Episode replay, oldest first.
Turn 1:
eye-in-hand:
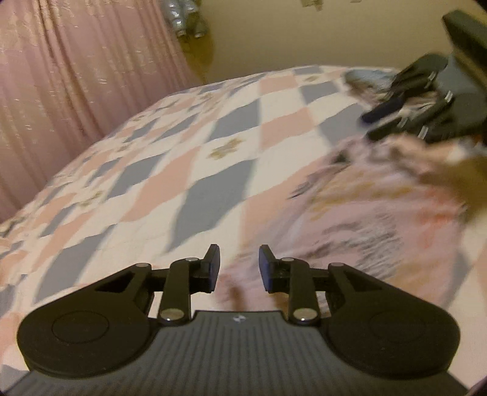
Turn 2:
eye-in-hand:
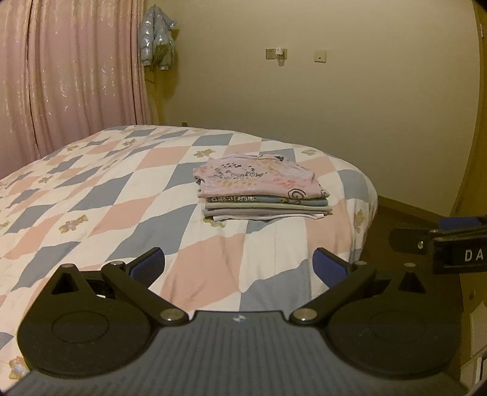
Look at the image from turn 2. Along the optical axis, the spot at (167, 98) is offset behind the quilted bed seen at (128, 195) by 157.1 centimeters.
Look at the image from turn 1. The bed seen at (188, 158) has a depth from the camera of 45.1 centimeters.
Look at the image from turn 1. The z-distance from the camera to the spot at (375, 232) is 17.0 centimeters.
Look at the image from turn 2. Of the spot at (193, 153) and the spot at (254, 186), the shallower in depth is the spot at (254, 186).
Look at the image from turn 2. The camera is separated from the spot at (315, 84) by 147.9 centimeters.
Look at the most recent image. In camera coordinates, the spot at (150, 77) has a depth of 185.1 centimeters.
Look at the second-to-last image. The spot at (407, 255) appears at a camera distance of 14.5 centimeters.
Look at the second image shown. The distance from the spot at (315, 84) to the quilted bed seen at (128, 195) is 151.5 centimeters.
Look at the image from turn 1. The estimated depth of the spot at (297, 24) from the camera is 142.1 centimeters.
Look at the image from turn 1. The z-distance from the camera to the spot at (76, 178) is 69.5 centimeters.
